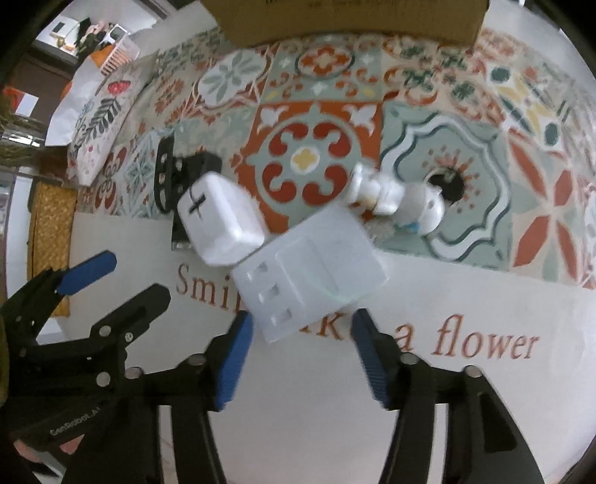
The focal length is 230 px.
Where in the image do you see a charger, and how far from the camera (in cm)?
(220, 220), 10.0 cm

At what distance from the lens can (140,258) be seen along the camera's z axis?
18.1 cm

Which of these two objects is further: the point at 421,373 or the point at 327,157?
the point at 327,157

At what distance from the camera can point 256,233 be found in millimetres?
116

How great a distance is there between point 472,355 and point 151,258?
0.26m

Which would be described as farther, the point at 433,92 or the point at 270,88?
the point at 270,88

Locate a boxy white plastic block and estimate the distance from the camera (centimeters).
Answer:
(317, 276), 11.4 centimeters

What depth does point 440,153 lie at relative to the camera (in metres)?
0.11

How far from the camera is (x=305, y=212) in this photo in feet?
0.44

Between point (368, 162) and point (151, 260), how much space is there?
19.1cm

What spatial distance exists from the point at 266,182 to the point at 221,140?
60 millimetres

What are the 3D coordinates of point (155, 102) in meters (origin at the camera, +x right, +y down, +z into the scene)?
(-0.184, -0.194, 0.196)

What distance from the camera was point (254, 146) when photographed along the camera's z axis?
14.7 cm

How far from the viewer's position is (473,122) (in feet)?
0.34

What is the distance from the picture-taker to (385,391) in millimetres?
67

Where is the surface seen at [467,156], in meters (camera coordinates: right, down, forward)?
(0.104, -0.063, 0.106)

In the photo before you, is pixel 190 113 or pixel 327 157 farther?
pixel 190 113

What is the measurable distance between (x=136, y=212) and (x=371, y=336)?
232 millimetres

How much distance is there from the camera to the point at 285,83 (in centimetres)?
14.3
